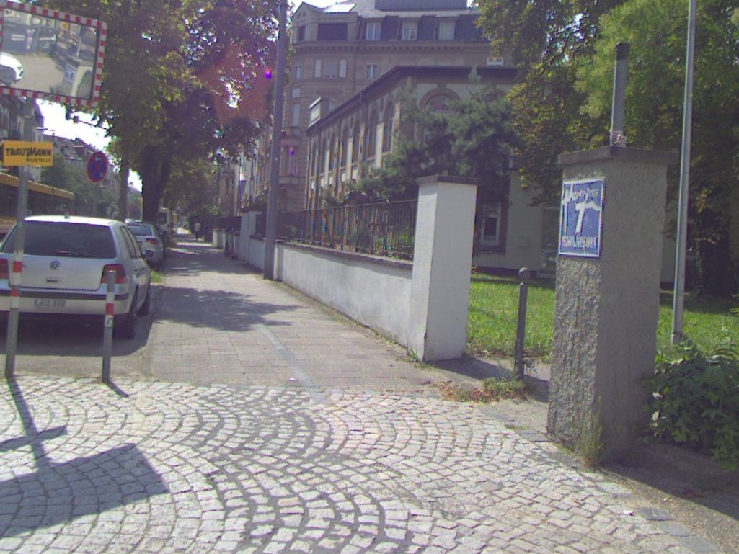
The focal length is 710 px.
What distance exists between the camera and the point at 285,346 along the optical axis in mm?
7865

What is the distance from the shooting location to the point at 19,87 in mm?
5742

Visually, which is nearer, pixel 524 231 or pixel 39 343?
pixel 39 343

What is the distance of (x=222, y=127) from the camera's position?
107 ft

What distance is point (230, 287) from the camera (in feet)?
46.8

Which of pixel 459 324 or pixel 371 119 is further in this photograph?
pixel 371 119

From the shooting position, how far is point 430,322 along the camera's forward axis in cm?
763

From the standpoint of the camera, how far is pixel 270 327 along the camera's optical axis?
908 cm

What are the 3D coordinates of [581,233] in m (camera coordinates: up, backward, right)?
(0.28, -4.74, 1.38)

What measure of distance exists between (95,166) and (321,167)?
98.0ft

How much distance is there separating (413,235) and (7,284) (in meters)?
4.14

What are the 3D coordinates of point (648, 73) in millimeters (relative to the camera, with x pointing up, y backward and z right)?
(4332, -15903, 6122)

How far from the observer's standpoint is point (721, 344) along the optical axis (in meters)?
9.45

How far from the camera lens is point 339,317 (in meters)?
10.6

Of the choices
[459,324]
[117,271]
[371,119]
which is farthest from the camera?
[371,119]

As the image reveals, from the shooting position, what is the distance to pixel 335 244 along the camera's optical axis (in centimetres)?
1214

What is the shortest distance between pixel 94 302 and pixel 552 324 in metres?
3.94

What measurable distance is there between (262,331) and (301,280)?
5.70 meters

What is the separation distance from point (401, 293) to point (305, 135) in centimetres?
4071

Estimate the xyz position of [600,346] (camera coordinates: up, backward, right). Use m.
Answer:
(-0.42, -4.67, 1.46)

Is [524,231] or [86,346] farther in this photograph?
[524,231]

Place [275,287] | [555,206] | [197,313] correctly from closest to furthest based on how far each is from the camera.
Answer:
[555,206] < [197,313] < [275,287]

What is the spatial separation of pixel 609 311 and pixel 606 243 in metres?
0.42
